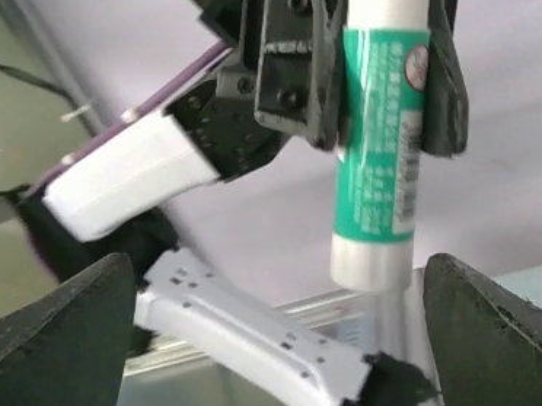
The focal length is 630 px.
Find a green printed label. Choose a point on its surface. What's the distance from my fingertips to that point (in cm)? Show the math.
Where the fingertips would meet: pixel (276, 268), depth ≈ 14.9 cm
Green printed label: pixel (388, 51), depth ≈ 13.1 cm
Forward = object depth − fingertip depth = 13.1 − 14.9 = -1.8 cm
Right of the fingertips ≈ 2.4 cm
Down from the fingertips ≈ -4.8 cm
Distance = √(forward² + right² + down²) = √((-1.8)² + 2.4² + (-4.8)²) = 5.7 cm
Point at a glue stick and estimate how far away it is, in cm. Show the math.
Pixel: (388, 0)
Opposite edges: (350, 119), (422, 123)
Apparent size = √((422 − 350)² + (123 − 119)²) = 72 px
Physical size ≈ 1.5 cm
Distance from the camera = focal length × physical size ÷ apparent size = 630 × 1.5 ÷ 72 = 13.1 cm
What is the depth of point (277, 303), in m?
0.868
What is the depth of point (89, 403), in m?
0.112
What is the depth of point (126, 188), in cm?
42.1
